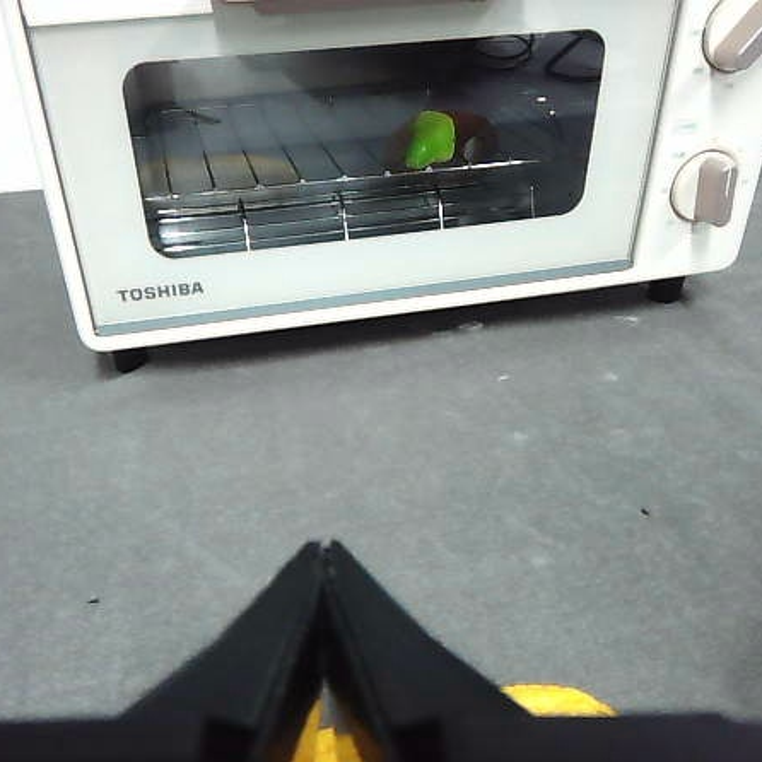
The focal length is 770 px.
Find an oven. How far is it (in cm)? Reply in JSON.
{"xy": [463, 204], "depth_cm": 39.3}
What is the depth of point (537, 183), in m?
0.393
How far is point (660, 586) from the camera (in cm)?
28.2
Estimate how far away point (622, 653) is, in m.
0.259
